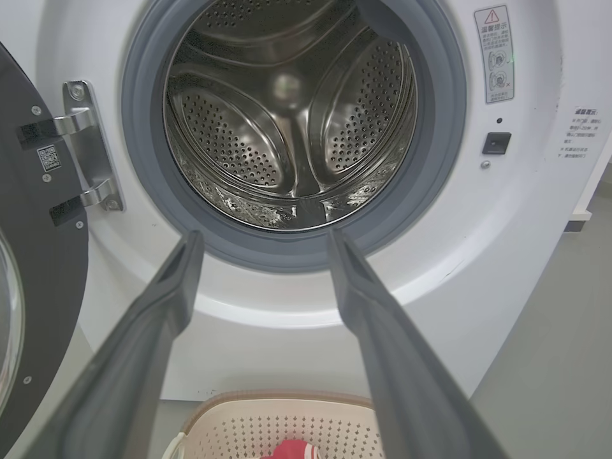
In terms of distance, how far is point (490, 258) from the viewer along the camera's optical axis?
380 mm

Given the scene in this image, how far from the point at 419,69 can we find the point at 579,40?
123mm

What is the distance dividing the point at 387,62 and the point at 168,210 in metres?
0.529

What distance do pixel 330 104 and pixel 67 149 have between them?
1.700ft

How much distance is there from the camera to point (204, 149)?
70.6cm

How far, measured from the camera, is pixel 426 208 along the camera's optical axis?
1.207 feet

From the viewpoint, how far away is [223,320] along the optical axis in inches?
16.66

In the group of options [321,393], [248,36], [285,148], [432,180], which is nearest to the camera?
[432,180]

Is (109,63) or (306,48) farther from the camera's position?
(306,48)

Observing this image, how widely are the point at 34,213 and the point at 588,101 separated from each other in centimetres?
49.5

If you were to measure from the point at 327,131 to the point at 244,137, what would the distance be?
0.185m

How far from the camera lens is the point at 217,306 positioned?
423mm

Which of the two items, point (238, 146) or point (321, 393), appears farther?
point (238, 146)

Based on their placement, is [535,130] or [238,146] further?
[238,146]

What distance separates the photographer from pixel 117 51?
26.4cm

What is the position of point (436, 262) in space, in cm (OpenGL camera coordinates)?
(15.7, -4.0, -40.1)

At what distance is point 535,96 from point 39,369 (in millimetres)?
530

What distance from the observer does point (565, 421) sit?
0.578 meters

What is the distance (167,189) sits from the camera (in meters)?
0.339

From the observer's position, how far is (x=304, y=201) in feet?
2.444

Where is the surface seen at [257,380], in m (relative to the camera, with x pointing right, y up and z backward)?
(-0.077, -0.242, -0.503)

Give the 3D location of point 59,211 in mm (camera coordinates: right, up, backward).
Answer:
(-232, 16, -271)

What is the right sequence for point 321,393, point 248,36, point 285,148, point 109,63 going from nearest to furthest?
point 109,63 → point 321,393 → point 248,36 → point 285,148
